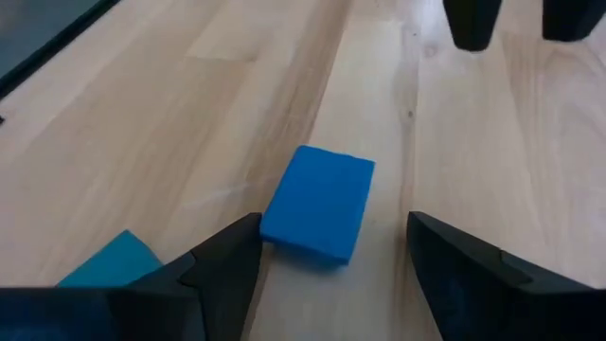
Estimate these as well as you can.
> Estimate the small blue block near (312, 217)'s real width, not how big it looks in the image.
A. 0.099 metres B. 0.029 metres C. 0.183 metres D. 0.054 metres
B
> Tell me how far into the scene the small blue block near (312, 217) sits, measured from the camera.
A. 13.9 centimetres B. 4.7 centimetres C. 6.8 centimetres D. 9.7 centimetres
D
